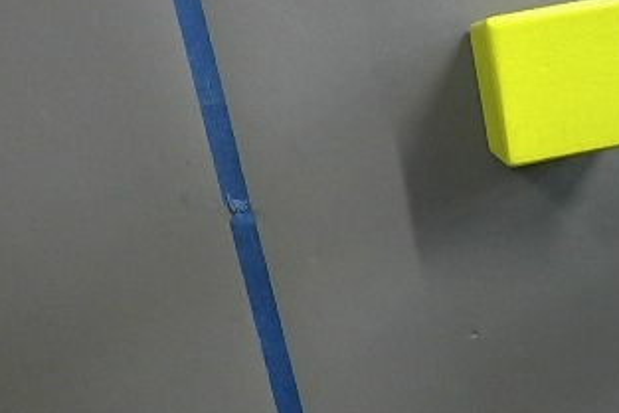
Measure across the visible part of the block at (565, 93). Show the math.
Physical size ≈ 4.8 cm
Endpoints: (551, 7), (576, 153)
Size in the image = sqrt((576 - 551)^2 + (153 - 7)^2) = 148 px
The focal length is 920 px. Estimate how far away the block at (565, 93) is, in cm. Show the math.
Distance = focal length * physical size / size in the image = 920 * 4.8 / 148 = 29.8 cm
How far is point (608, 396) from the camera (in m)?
0.360
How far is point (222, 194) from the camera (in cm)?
34.5
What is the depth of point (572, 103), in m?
0.297
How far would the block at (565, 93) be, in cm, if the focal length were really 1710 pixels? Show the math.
Distance = focal length * physical size / size in the image = 1710 * 4.8 / 148 = 55.5 cm
